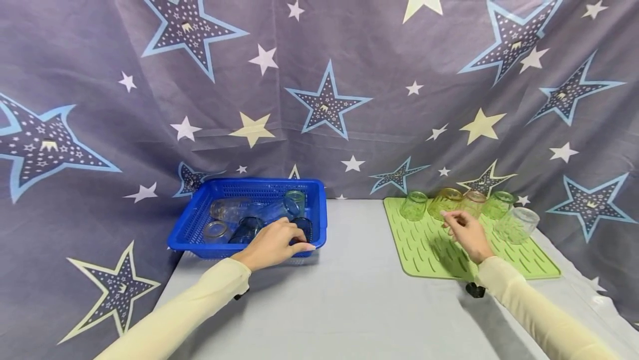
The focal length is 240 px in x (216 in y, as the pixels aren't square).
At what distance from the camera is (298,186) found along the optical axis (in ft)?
2.422

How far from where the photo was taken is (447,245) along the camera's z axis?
67.4 centimetres

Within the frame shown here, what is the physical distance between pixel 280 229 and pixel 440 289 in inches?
16.10

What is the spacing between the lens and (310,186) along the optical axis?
738mm

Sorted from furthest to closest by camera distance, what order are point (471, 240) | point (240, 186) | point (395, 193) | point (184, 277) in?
point (395, 193) → point (240, 186) → point (184, 277) → point (471, 240)

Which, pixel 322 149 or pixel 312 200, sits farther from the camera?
pixel 312 200

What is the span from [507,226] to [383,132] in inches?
19.30

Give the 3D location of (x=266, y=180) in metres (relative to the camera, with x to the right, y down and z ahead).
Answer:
(-0.186, 0.002, 0.740)

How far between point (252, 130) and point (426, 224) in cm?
58.1

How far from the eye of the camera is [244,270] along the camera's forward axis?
0.408 meters

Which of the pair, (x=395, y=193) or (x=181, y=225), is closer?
(x=181, y=225)

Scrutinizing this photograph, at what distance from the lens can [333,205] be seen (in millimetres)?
801

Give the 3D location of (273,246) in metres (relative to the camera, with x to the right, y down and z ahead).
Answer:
(-0.099, 0.137, 0.447)

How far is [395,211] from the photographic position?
30.51 inches

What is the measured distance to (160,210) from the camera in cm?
55.4

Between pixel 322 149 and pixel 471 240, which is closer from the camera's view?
pixel 471 240

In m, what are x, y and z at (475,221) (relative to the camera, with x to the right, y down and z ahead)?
(0.339, 0.106, 0.555)

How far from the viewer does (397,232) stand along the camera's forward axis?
707 millimetres

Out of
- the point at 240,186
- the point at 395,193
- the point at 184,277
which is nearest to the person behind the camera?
the point at 184,277

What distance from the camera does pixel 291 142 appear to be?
66.3 cm

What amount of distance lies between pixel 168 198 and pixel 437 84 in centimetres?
65.3

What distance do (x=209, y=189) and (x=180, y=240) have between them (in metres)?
0.194

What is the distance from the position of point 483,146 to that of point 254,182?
2.203 feet
